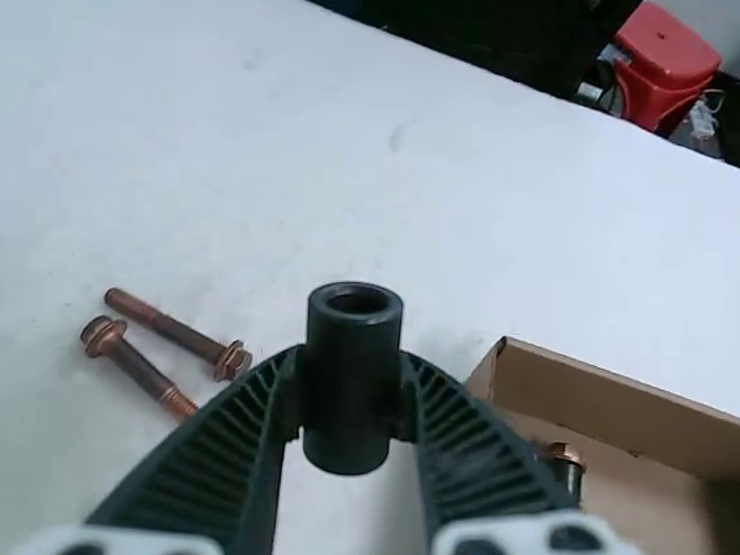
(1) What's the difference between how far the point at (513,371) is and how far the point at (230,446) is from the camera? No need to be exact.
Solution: 217mm.
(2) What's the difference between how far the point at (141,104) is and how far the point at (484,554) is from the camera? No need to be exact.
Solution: 331mm.
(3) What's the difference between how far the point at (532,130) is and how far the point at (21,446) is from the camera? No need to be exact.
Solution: 257mm.
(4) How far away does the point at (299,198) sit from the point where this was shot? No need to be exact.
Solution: 402mm.
